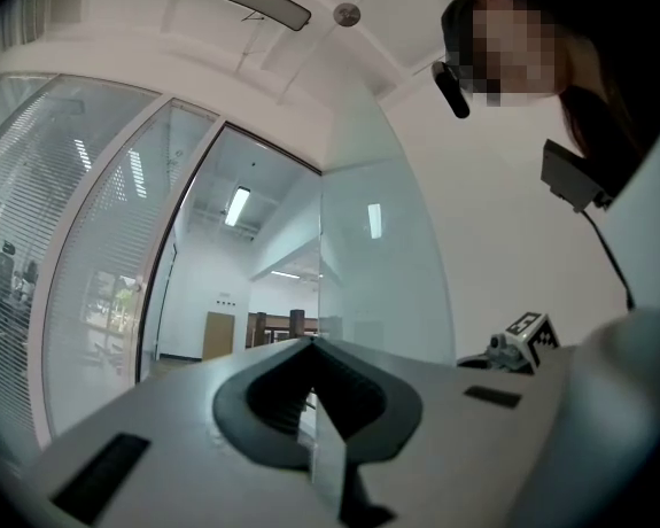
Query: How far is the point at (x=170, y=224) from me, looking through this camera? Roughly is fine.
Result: approximately 582 mm
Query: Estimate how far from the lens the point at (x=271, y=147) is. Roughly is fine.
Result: approximately 1083 mm
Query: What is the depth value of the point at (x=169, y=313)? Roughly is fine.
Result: approximately 2724 mm
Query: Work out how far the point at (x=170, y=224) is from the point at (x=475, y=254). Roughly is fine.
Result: approximately 1438 mm
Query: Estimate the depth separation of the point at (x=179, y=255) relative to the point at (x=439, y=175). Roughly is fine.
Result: approximately 2160 mm
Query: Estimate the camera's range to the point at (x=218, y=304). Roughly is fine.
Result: approximately 3541 mm
